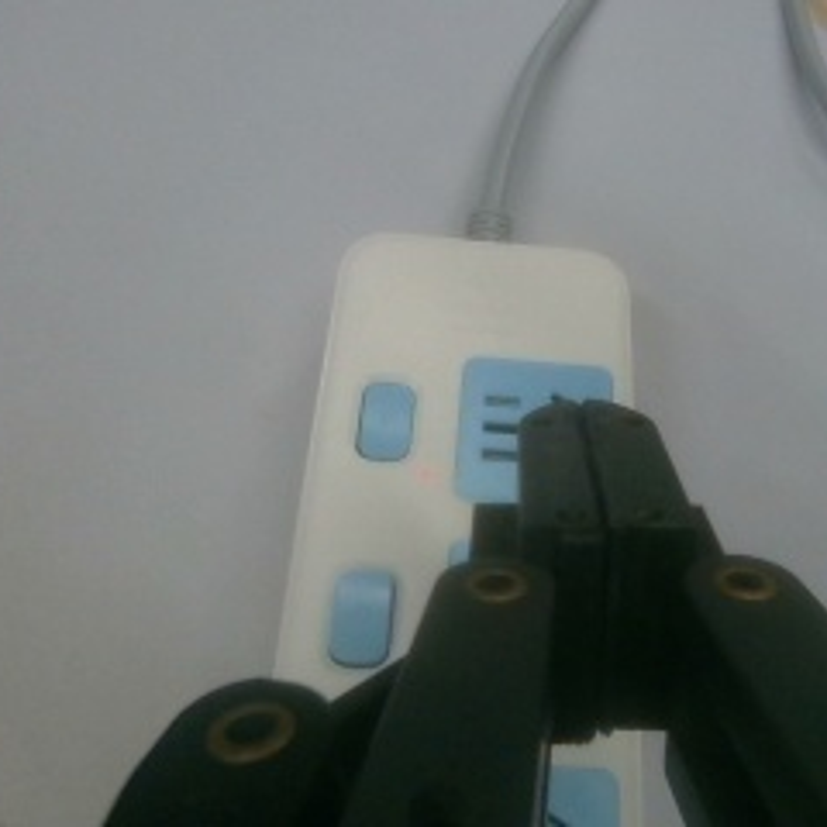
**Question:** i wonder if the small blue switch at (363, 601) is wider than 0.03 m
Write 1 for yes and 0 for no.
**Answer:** 0

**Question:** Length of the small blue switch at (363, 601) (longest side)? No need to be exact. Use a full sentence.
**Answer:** The span of the small blue switch at (363, 601) along its longest direction is 0.02 m.

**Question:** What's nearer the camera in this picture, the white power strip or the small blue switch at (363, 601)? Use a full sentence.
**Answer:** Between the white power strip and the small blue switch at (363, 601), the one that comes first in depth is the small blue switch.

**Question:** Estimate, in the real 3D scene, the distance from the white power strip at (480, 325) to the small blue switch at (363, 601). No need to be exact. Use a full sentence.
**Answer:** The white power strip at (480, 325) and the small blue switch at (363, 601) sit about 0.07 m from each other.

